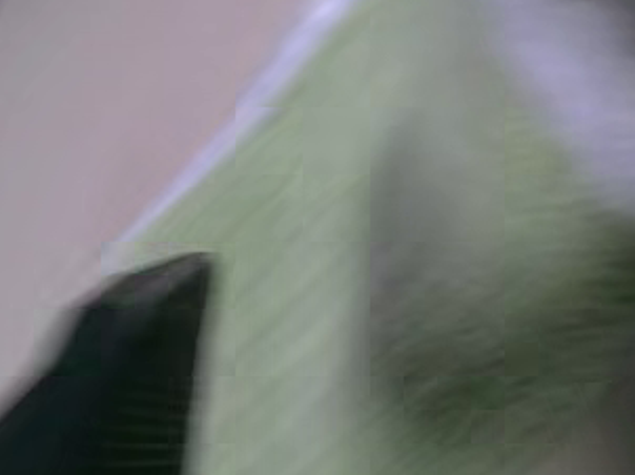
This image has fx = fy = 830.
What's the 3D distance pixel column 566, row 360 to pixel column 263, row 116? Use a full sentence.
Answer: The distance separating pixel column 566, row 360 and pixel column 263, row 116 is roughly 91 mm.
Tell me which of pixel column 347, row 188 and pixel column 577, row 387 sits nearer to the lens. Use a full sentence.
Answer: In the comparison between pixel column 347, row 188 and pixel column 577, row 387, the closer to the camera is pixel column 577, row 387.
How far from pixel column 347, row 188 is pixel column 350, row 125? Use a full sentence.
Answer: The distance of pixel column 350, row 125 from pixel column 347, row 188 is about 11 mm.
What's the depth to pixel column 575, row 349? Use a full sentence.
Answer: The camera is separated from pixel column 575, row 349 by 86 mm.
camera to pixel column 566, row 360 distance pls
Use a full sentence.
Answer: In this image, the depth of pixel column 566, row 360 is roughly 87 mm.
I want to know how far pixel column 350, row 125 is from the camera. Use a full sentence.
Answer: Pixel column 350, row 125 appears at a camera distance of 136 mm.
